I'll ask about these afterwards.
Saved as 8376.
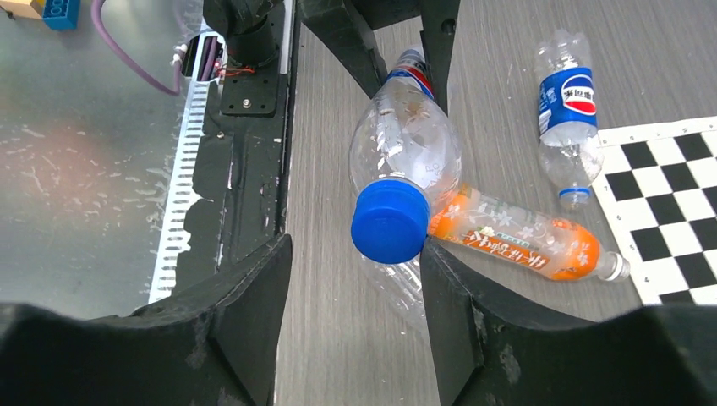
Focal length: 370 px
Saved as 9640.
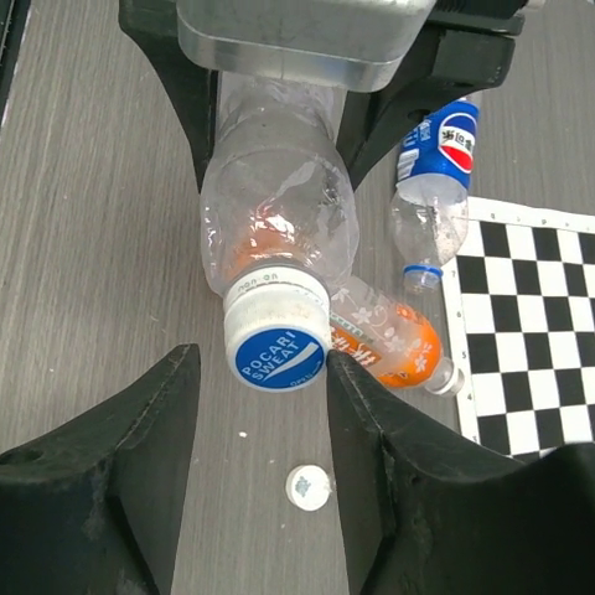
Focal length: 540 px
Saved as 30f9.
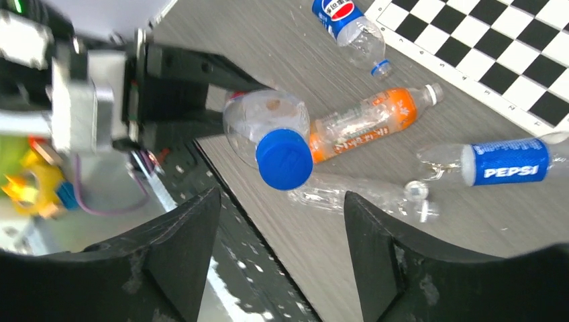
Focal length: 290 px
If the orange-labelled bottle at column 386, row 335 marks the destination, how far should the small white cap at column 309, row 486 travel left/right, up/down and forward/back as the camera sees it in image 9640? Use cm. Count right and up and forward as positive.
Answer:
[5.3, 10.9, -1.1]
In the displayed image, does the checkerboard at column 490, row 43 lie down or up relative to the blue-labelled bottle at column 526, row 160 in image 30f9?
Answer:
up
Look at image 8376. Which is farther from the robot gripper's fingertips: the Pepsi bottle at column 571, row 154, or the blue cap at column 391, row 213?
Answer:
Pepsi bottle
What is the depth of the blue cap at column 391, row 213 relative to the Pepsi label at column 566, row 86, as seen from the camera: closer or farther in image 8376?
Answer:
closer
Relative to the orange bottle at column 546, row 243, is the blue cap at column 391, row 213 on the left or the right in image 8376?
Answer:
left
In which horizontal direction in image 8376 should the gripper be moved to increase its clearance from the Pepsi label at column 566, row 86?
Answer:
left
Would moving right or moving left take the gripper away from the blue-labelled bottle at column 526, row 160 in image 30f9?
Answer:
left
